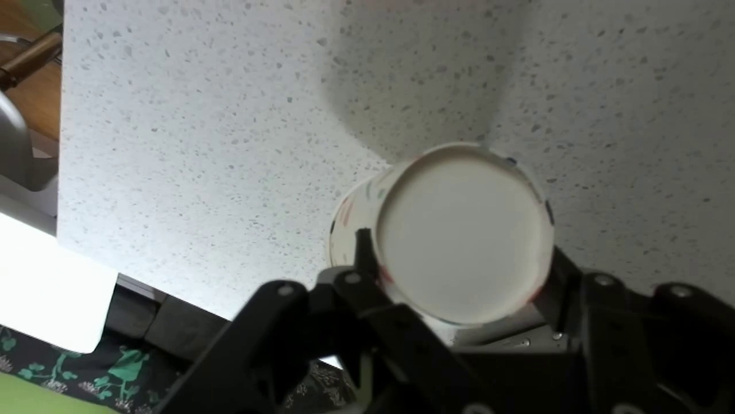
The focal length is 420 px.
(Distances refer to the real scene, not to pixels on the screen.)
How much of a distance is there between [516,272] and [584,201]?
0.416 feet

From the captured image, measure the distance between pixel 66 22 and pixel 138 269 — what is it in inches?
10.35

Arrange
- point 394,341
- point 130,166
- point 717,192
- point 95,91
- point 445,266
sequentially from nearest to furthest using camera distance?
point 394,341
point 445,266
point 717,192
point 95,91
point 130,166

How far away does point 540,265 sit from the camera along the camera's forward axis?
0.143 m

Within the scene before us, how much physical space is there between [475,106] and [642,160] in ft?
0.296

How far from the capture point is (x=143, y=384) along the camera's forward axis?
5.913 feet

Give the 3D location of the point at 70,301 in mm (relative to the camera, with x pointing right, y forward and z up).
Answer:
(-754, 1062, -234)

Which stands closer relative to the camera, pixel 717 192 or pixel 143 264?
pixel 717 192

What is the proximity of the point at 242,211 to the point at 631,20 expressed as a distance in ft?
0.844

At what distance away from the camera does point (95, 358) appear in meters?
1.756

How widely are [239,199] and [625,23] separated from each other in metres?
0.246

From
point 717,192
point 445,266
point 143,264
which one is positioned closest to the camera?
point 445,266

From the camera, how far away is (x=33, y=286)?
99.3 centimetres

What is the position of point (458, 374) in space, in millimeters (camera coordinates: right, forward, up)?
(16, 77, -30)

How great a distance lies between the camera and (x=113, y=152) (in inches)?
11.47

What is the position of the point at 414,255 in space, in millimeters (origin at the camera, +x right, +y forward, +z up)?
(15, 142, -16)

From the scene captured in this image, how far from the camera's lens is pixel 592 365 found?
0.263 ft

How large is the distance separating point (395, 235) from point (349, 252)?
0.065m

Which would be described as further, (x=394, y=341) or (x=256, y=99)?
(x=256, y=99)

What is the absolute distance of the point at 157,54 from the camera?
225 mm

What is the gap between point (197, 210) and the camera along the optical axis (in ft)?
1.059

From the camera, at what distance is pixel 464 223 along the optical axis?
14.2cm
